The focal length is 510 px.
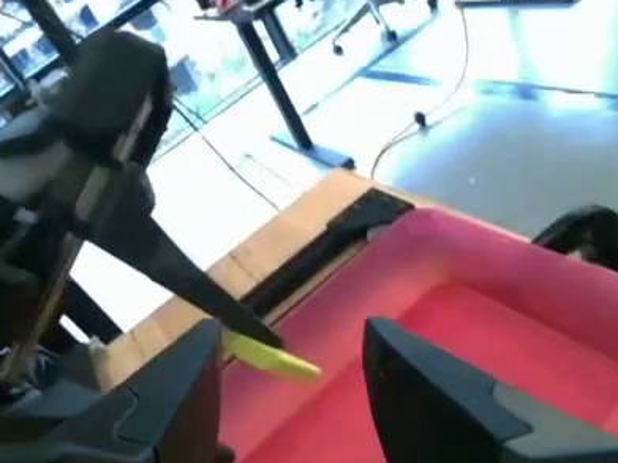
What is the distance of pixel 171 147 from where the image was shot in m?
3.60

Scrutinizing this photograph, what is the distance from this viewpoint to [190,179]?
10.416 ft

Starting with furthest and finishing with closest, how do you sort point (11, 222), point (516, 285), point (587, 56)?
point (587, 56), point (516, 285), point (11, 222)

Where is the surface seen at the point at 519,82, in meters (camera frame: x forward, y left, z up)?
(2.416, -0.922, 0.658)

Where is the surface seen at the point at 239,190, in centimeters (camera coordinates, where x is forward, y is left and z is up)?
(277.6, 38.6, 22.2)

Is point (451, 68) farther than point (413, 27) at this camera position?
No

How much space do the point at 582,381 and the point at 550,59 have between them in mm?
2473

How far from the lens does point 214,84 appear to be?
329.2cm

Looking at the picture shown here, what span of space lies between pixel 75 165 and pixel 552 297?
282 millimetres

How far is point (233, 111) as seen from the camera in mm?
3465

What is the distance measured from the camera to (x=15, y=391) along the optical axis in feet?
0.53

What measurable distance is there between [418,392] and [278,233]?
1.587 ft

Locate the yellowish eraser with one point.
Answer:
(269, 357)

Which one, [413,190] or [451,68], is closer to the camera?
[413,190]

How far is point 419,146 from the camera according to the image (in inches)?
92.83

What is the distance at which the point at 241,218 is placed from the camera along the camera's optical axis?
2.52 metres

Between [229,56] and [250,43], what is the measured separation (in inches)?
30.62

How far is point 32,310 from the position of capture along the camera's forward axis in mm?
162
